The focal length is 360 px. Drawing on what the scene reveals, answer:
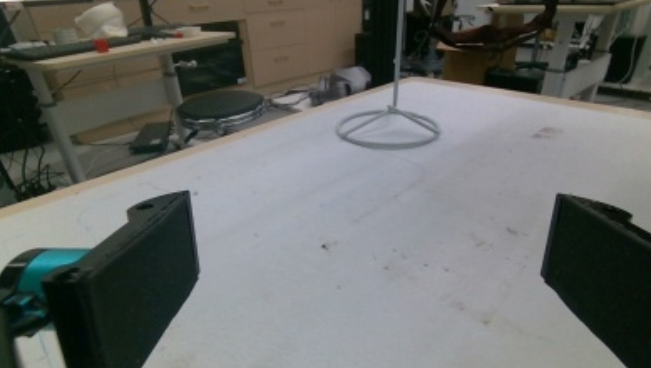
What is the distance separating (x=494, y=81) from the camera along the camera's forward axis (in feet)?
7.034

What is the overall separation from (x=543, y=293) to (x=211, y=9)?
2.819 m

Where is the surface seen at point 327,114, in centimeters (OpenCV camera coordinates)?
(0.3, -10.6, 55.7)

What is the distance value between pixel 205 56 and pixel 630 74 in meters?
3.009

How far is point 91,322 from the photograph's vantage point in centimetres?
5.4

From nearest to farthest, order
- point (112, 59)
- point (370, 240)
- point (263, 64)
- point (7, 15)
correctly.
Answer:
1. point (370, 240)
2. point (112, 59)
3. point (7, 15)
4. point (263, 64)

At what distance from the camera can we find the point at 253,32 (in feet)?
9.262

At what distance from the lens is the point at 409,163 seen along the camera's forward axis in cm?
39.8

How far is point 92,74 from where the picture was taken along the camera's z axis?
6.860 feet

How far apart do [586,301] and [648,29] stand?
10.429ft

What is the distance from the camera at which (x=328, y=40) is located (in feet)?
10.790

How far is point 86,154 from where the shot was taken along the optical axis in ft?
7.283

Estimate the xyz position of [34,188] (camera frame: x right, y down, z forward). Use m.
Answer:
(-1.397, 0.020, 1.760)

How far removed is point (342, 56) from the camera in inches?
135.97

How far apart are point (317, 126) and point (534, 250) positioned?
0.326 metres

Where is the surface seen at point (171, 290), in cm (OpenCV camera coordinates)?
(-3.2, 2.2, 7.6)

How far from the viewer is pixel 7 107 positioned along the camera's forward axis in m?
2.165

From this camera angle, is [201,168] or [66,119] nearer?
[201,168]

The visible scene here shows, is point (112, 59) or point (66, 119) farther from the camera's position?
point (66, 119)

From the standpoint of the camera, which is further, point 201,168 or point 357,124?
point 357,124

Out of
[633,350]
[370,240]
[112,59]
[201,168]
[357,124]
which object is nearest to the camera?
[633,350]

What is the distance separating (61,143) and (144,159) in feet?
1.699

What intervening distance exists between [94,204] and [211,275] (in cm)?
17.7
